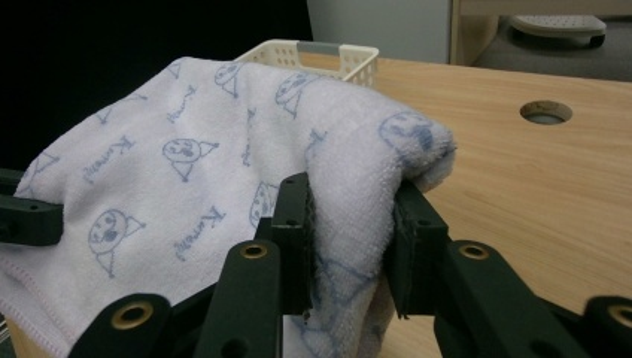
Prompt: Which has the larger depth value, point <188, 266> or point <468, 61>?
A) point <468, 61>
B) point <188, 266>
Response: A

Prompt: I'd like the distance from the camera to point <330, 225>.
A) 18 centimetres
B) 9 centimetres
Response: B

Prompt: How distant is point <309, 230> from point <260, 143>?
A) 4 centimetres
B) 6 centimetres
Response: B

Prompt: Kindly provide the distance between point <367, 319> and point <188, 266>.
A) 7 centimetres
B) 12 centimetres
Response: A

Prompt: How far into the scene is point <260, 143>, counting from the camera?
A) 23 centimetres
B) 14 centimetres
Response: B

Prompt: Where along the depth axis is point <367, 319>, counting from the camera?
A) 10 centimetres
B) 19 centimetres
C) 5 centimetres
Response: A

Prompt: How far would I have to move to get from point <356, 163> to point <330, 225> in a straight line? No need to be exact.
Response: 2 centimetres

